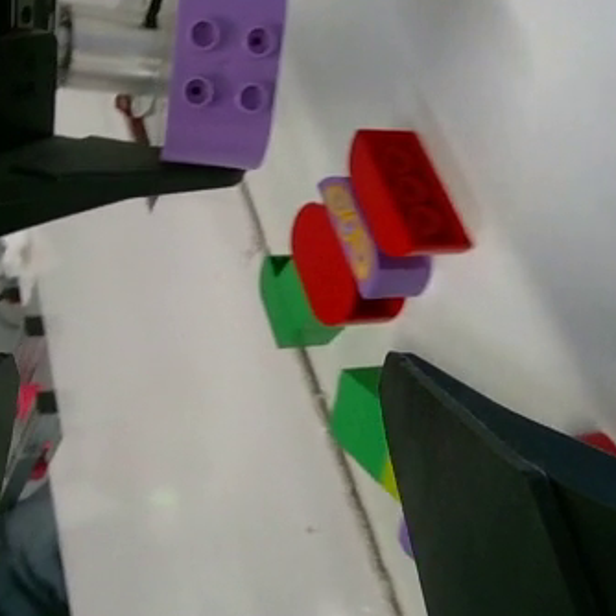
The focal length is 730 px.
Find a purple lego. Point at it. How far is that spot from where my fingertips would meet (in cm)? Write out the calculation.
Where the fingertips would meet: at (197, 370), depth ≈ 14.9 cm
Purple lego: at (231, 11), depth ≈ 20.8 cm
Forward = object depth - fingertip depth = 20.8 - 14.9 = 5.9 cm
Right of the fingertips ≈ 0.9 cm
Down from the fingertips ≈ -9.4 cm
Total distance = sqrt(forward^2 + right^2 + down^2) = sqrt(5.9^2 + 0.9^2 + (-9.4)^2) = 11.1 cm
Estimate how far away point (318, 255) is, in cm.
34.7
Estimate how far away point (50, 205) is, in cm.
22.8
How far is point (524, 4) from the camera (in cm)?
27.4
